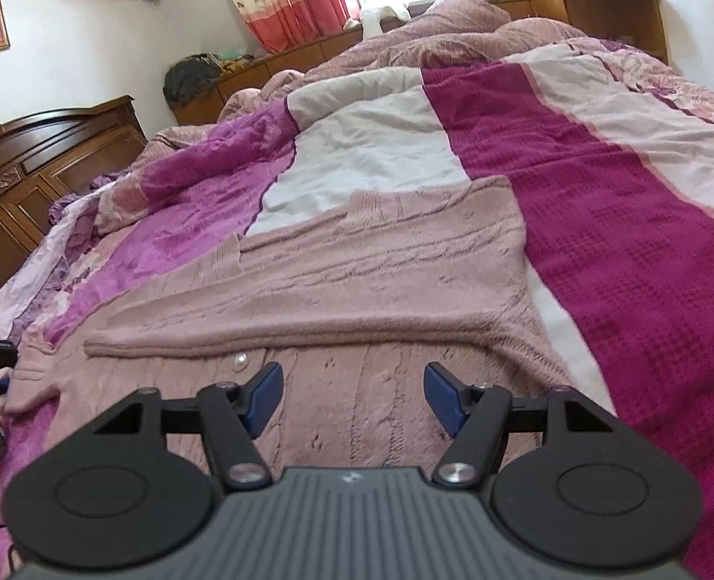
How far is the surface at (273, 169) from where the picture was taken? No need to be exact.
It's roughly 63 centimetres from the lens.

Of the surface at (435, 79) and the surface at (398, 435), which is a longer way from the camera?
I think the surface at (435, 79).

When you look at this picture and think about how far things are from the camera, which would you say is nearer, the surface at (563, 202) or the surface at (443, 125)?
The closer one is the surface at (563, 202).

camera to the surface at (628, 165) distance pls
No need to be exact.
27 centimetres or so.

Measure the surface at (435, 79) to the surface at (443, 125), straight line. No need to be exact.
Approximately 15 centimetres.

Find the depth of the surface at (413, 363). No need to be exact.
Estimated at 20 centimetres.

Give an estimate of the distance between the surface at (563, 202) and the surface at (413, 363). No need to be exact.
Approximately 20 centimetres.

